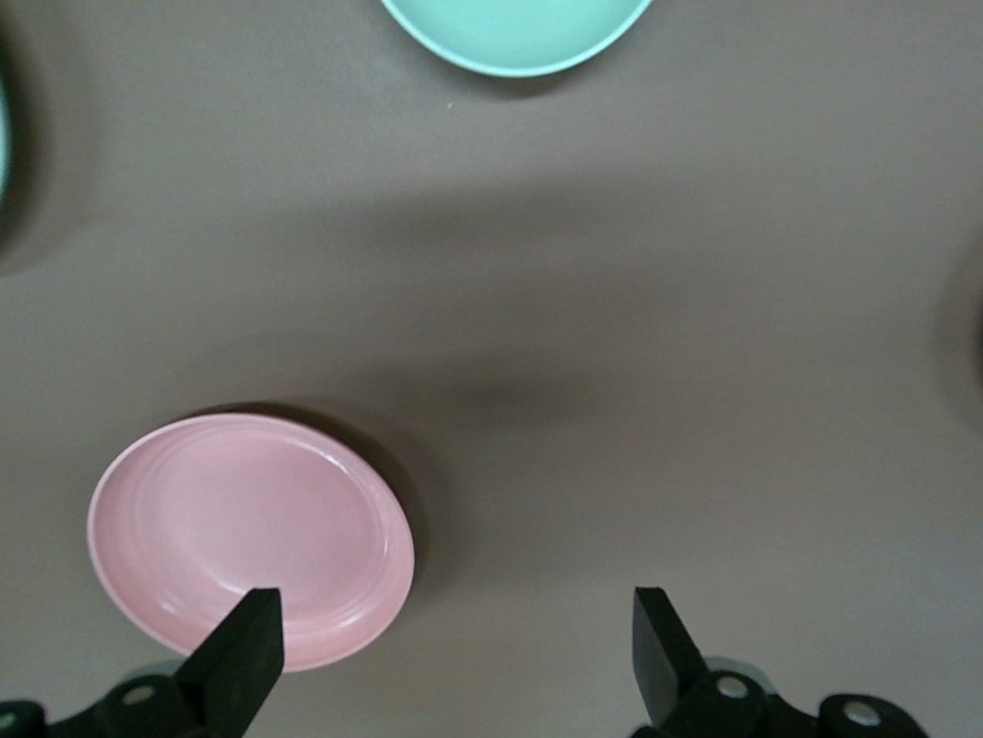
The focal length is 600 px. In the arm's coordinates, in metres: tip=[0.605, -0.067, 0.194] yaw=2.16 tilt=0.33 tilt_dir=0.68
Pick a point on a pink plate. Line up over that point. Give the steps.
Pink plate: at (248, 538)
Going straight down, the gripper lands at: (465, 340)
Offset right in the picture ≈ -0.150 m
Offset up in the picture ≈ -0.133 m
Picture right, in the arm's axes = (cos(yaw), sin(yaw)) = (cos(2.16), sin(2.16)) = (-0.556, 0.831)
Picture up, in the arm's axes = (-sin(yaw), cos(yaw)) = (-0.831, -0.556)
Move = offset right · picture right + offset up · picture up = -0.150 · (-0.556, 0.831) + (-0.133) · (-0.831, -0.556) = (0.194, -0.051) m
Goal = tip + move = (0.605, -0.067) + (0.194, -0.051) = (0.799, -0.118) m
Distance to move = √(0.194² + (-0.051)²) = 0.201 m
Already lined up (within 0.02 m)? 0.201 ≥ 0.02, so no
